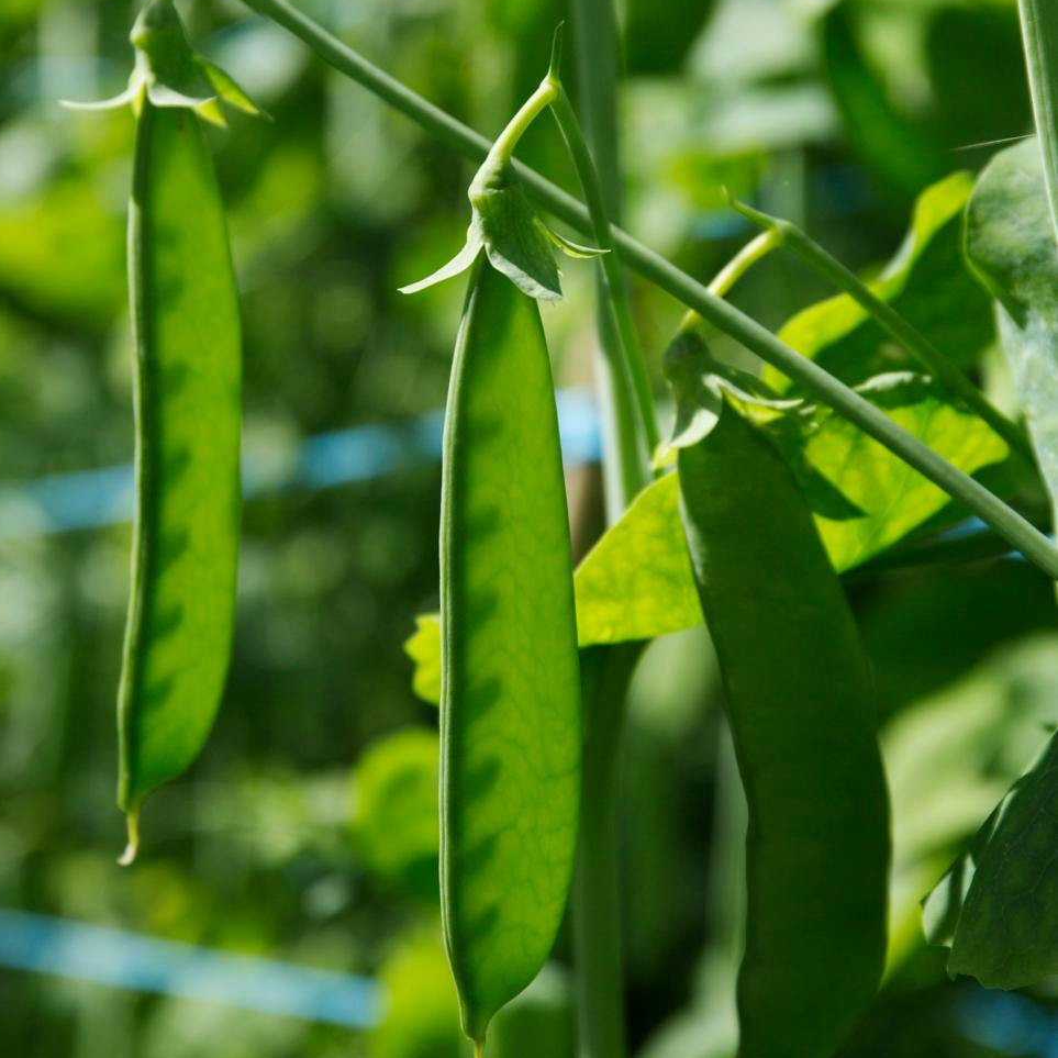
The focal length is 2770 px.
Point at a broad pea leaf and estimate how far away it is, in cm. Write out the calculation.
Location: (830, 486)
Edge pixels: (577, 604), (978, 419)
Apparent size = √((978 - 577)² + (604 - 419)²) = 442 px
Actual size ≈ 4.4 cm
Depth = focal length × actual size / apparent size = 2770 × 4.4 / 442 = 27.6 cm
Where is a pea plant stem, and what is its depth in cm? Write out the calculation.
Location: (891, 323)
Edge pixels: (733, 200), (1036, 460)
Apparent size = √((1036 - 733)² + (460 - 200)²) = 399 px
Actual size ≈ 3.9 cm
Depth = focal length × actual size / apparent size = 2770 × 3.9 / 399 = 27.1 cm
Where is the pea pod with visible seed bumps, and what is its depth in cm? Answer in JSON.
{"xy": [504, 615], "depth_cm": 25.0}
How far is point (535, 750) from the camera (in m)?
0.25
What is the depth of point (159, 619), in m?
0.28
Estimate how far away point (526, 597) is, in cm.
25.1
